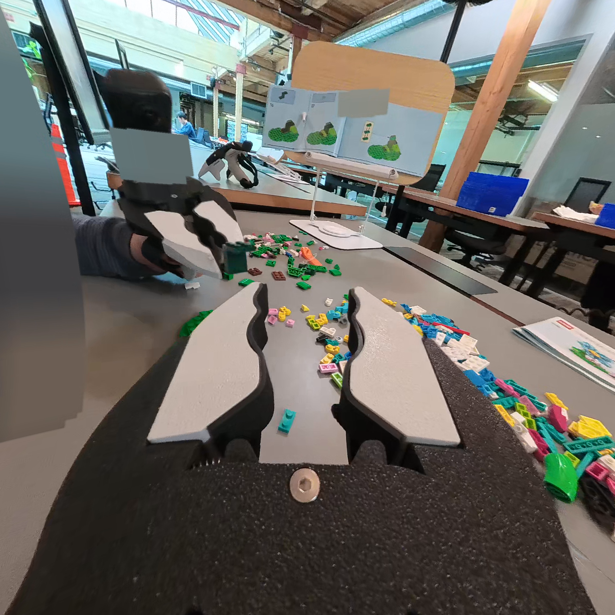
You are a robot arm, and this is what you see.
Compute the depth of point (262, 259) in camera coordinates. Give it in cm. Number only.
44.2
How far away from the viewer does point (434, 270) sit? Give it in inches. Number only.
22.2
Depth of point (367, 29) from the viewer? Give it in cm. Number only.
396.7
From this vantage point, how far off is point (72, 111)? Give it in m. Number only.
0.510
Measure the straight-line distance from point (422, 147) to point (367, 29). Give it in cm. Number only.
524.7
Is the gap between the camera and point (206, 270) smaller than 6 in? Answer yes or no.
no
